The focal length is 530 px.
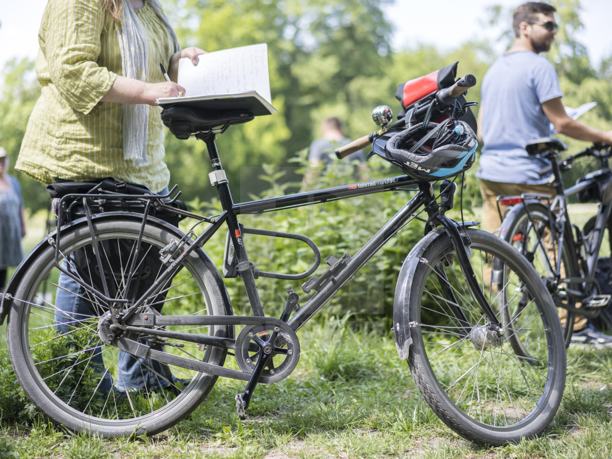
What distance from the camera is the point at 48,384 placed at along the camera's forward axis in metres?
2.37

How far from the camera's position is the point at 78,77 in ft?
7.06

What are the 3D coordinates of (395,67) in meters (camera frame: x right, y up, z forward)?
(5.46, 9.87, 32.31)

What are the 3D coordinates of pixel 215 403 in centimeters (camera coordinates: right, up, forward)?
(-45, -87, 267)

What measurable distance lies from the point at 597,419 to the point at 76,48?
2.76 meters

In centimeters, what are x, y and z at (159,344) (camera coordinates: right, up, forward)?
(-63, -50, 230)

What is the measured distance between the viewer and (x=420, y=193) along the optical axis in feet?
7.67

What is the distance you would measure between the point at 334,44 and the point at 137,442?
98.9 ft

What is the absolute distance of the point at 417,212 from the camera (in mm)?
2373

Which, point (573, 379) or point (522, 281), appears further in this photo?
point (573, 379)

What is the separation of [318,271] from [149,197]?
1.81 meters

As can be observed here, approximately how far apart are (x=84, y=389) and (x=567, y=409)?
7.44 ft

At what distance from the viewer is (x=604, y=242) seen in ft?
12.3

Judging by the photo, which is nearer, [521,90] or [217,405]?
[217,405]

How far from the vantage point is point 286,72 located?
97.1 feet

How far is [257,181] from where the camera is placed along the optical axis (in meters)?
5.11

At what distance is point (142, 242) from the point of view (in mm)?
2317

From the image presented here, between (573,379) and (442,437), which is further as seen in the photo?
(573,379)

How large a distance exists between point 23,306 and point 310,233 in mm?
2200

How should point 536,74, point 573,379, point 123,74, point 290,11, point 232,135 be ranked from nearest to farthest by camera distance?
1. point 123,74
2. point 573,379
3. point 536,74
4. point 232,135
5. point 290,11

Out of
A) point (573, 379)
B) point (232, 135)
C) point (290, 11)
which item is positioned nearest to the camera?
point (573, 379)

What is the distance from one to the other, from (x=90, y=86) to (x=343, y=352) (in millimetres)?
2003

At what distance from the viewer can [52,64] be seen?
2.18 metres
